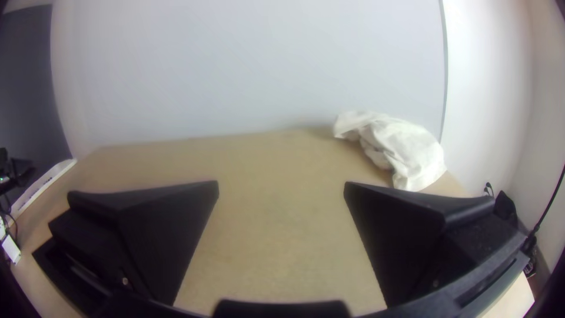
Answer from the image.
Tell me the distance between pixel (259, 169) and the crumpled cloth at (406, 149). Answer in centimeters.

28.0 cm

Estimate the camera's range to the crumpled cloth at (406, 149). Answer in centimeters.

31.4 cm

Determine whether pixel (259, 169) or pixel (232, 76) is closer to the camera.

Pixel (259, 169)

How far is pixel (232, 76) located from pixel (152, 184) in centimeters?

42.9 cm

